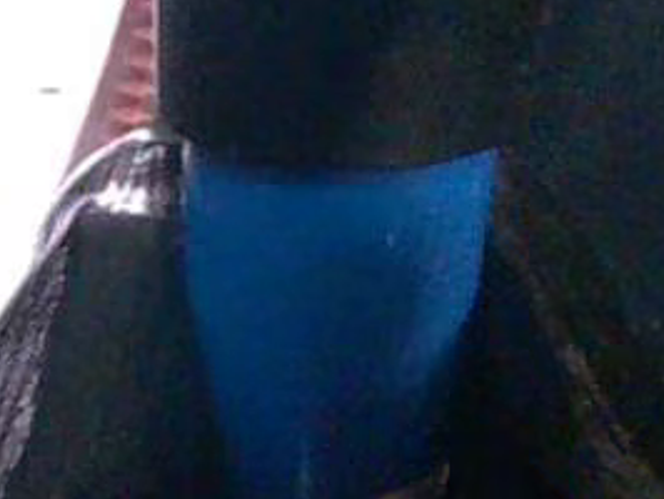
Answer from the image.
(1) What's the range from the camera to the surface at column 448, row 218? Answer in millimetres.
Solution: 64
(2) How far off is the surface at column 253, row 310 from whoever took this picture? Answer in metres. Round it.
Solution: 0.06
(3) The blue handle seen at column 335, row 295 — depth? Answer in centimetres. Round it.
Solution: 6
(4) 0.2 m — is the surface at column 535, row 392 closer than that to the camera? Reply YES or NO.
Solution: YES
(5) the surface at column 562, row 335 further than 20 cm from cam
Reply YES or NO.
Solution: NO
